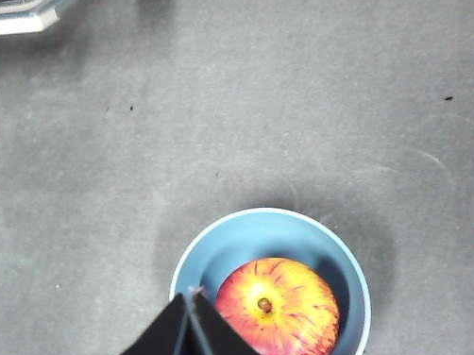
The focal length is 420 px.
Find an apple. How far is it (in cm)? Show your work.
Pixel: (274, 300)
Edge pixels: (237, 268), (330, 352)
Apparent span = √((330 - 237)² + (352 - 268)²) = 125 px
Real span ≈ 7.2 cm
Distance from the camera = focal length × real span / apparent span = 420 × 7.2 / 125 = 24.2 cm
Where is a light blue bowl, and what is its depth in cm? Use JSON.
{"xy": [251, 234], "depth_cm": 30.7}
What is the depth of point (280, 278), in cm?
25.4
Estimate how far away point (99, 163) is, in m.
0.384
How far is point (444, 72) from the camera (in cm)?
31.2
